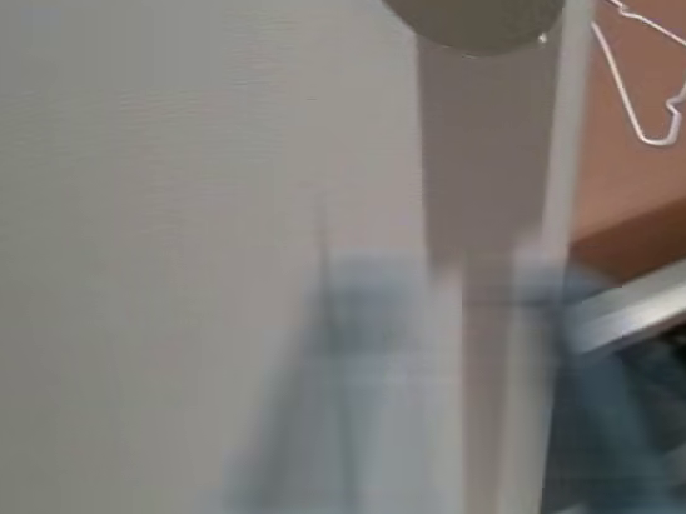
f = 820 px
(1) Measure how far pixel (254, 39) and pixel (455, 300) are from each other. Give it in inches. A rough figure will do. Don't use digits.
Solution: Eight inches
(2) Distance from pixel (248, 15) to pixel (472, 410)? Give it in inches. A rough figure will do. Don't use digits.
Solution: Twelve inches
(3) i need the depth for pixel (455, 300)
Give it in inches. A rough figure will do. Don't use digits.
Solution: Eighteen inches
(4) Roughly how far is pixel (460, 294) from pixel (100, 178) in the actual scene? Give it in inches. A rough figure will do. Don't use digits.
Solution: Eight inches
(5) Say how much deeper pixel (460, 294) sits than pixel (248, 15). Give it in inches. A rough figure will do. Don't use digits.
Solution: Six inches
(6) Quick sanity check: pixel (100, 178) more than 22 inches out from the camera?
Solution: No
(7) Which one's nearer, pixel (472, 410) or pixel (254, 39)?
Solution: Pixel (254, 39)
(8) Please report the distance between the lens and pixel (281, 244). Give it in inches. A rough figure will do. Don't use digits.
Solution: Fifteen inches
